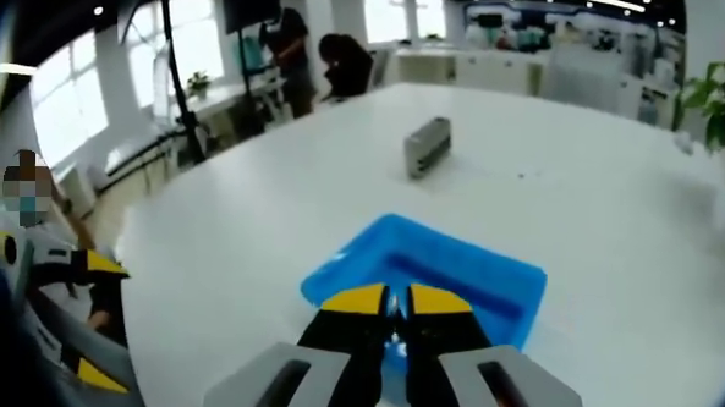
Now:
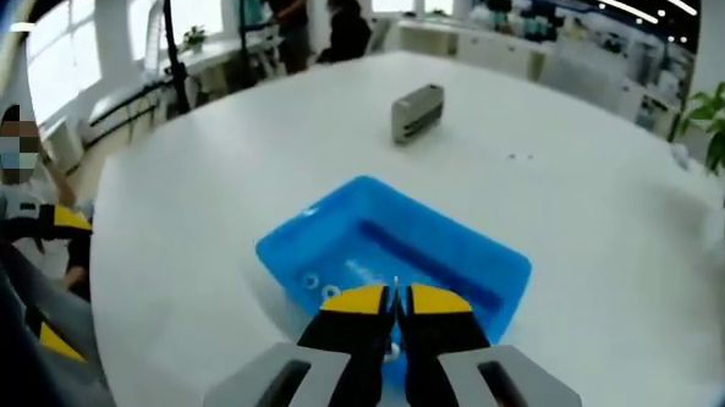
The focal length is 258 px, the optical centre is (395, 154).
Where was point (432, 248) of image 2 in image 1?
[457, 272]
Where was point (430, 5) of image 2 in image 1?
[424, 30]
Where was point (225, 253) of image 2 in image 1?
[264, 296]
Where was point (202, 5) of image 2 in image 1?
[202, 51]
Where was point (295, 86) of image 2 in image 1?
[304, 129]
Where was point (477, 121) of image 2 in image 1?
[485, 146]
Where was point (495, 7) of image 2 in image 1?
[487, 24]
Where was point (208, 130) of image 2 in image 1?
[226, 178]
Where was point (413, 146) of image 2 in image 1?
[428, 178]
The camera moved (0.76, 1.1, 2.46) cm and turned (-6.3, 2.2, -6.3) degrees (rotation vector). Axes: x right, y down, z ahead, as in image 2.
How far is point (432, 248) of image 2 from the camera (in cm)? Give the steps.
Match in image 1: (457, 272)
Lens distortion: too large to triangulate
Estimated depth ≈ 21.1 cm
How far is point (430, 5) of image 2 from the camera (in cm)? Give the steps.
Match in image 1: (424, 30)
Lens distortion: too large to triangulate
Estimated depth ≈ 509.0 cm
